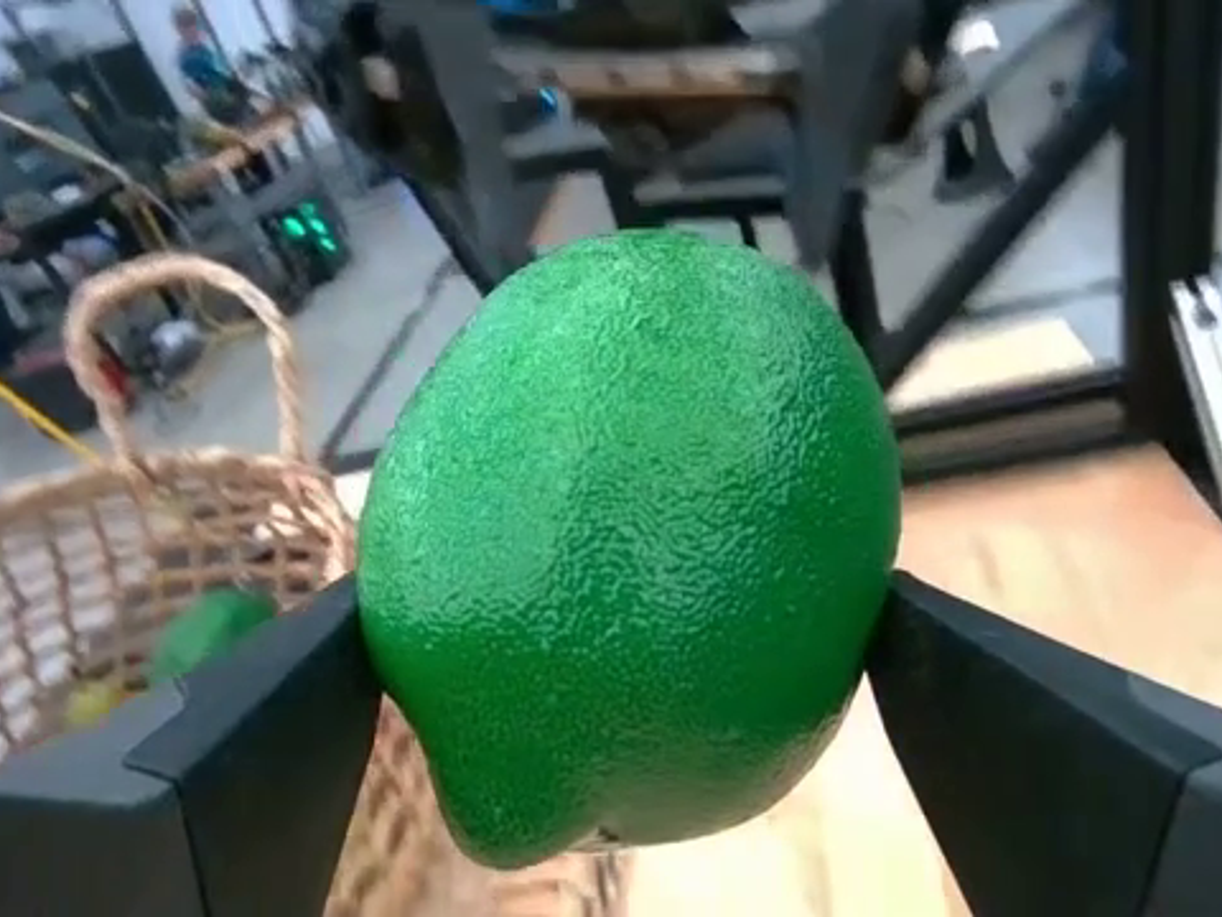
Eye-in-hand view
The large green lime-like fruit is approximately 6 cm in width.
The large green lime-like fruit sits 8 cm from the camera.
